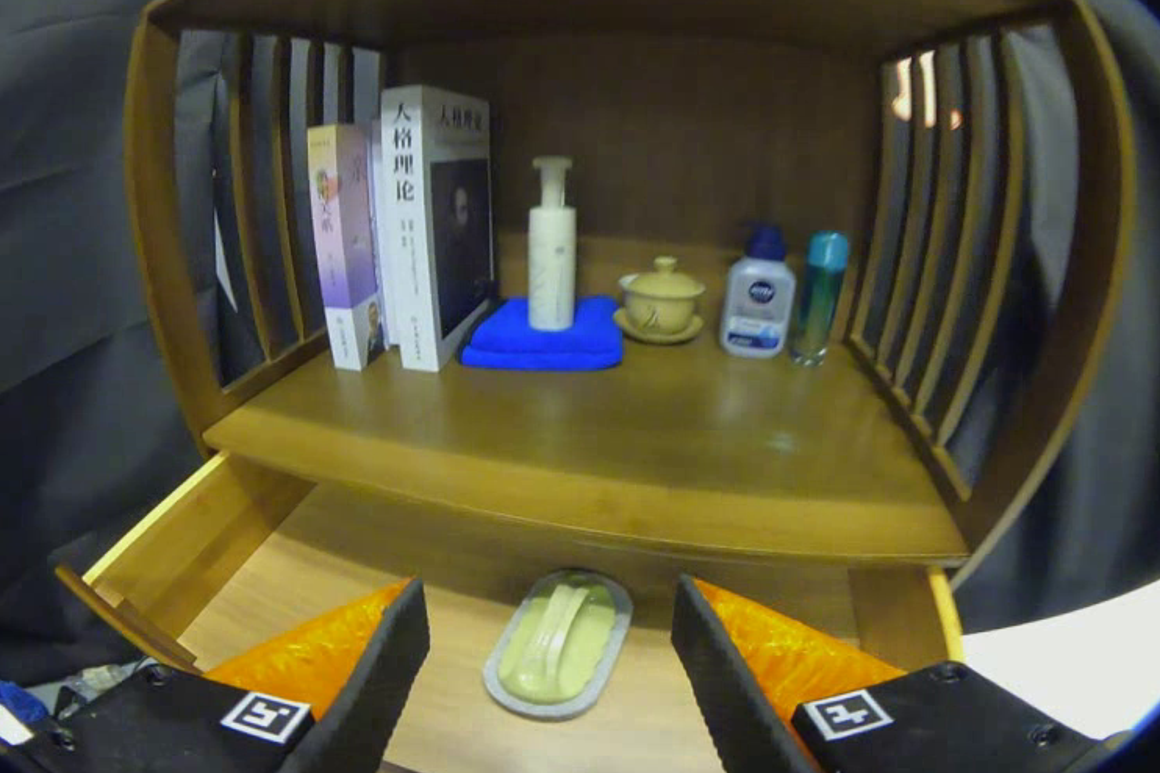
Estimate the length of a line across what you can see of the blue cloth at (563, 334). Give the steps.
Real span ≈ 12.9 cm
Edge pixels: (469, 338), (620, 332)
Span in the image = √((620 − 469)² + (338 − 332)²) = 151 px
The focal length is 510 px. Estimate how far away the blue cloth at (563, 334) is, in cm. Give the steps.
Depth = focal length × real span / span in the image = 510 × 12.9 / 151 = 43.6 cm
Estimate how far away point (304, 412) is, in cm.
35.4
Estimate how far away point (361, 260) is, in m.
0.386
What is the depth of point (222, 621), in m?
0.279
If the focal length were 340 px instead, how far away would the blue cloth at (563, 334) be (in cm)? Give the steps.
Depth = focal length × real span / span in the image = 340 × 12.9 / 151 = 29.0 cm
